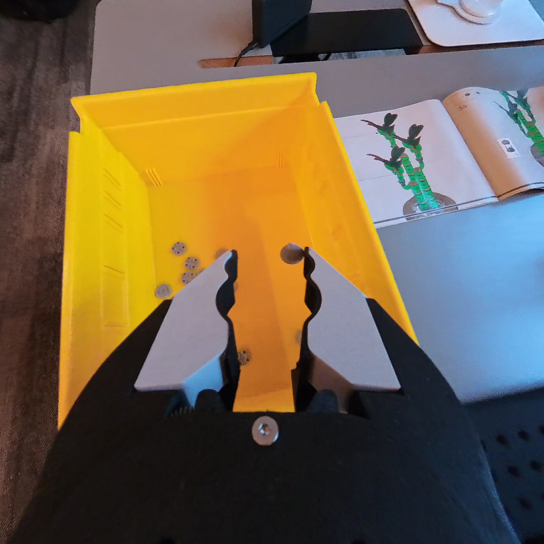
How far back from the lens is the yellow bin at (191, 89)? 0.201 meters
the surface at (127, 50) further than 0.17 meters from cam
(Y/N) Y
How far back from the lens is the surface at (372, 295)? 0.177 meters
